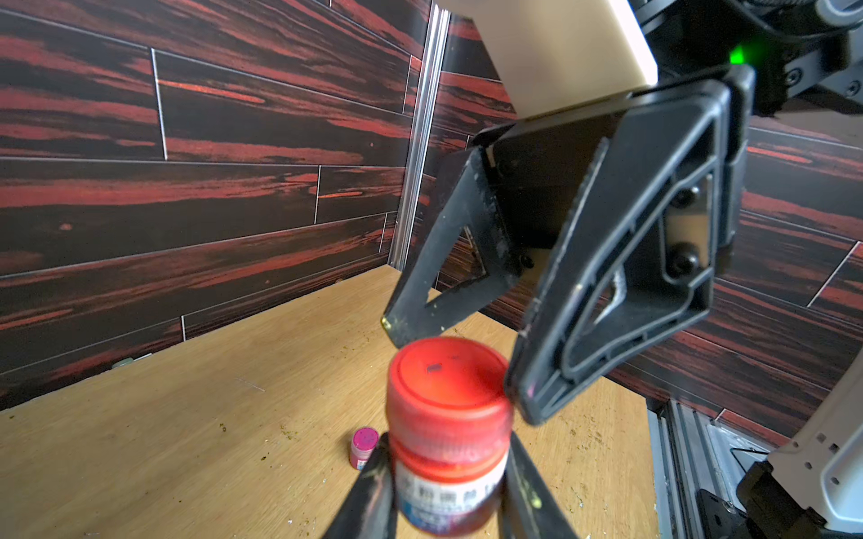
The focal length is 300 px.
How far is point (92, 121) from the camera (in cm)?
30.6
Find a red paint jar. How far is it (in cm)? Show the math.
Pixel: (447, 403)
Opposite edges: (390, 442), (511, 429)
Apparent span = √((511 − 390)² + (442 − 429)²) = 122 px
Real span ≈ 2.9 cm
Distance = focal length × real span ÷ apparent span = 300 × 2.9 ÷ 122 = 7.1 cm
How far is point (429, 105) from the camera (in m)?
0.718
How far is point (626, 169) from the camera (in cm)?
8.5
